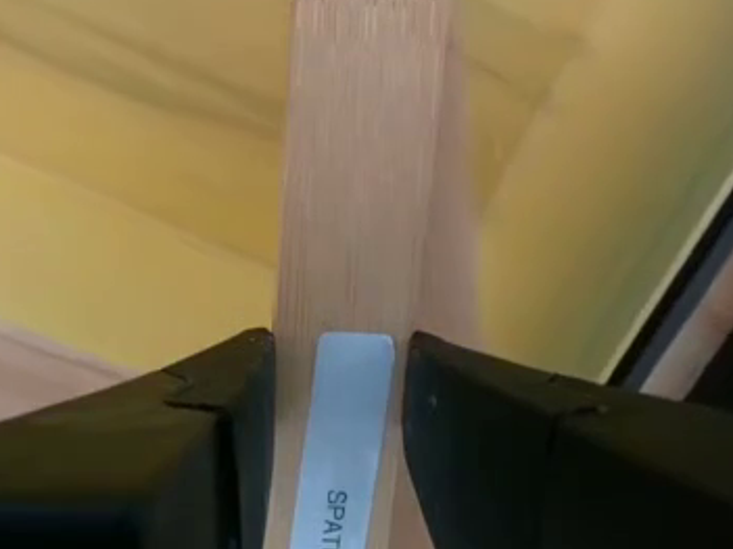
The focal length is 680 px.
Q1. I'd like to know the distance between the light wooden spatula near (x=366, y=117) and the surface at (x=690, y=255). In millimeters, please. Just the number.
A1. 154

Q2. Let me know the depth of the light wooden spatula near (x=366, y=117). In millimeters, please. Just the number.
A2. 96

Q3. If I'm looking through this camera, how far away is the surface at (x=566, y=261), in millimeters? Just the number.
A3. 206

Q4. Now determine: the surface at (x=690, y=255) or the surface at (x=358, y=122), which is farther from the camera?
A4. surface at (x=690, y=255)

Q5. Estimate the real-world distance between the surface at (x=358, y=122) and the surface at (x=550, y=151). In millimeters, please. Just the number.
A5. 111

